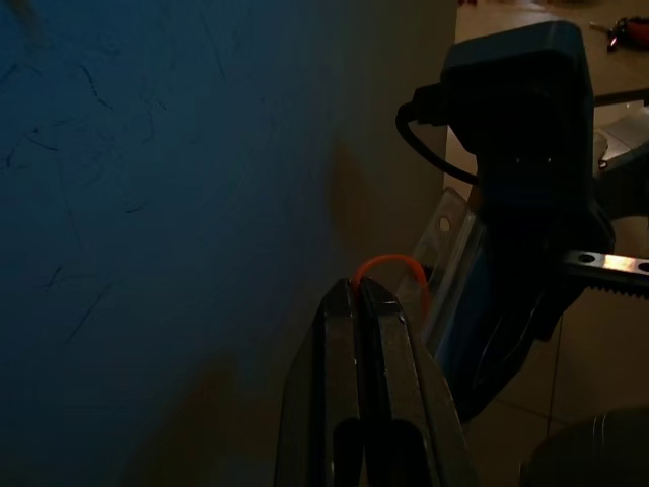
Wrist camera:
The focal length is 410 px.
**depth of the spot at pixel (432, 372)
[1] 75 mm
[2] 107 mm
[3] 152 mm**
1

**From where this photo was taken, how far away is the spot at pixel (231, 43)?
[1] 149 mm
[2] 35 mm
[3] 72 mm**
1

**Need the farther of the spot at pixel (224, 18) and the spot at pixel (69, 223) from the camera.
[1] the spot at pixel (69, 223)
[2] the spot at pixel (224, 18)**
2

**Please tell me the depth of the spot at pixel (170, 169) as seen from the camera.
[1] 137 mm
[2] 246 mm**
1

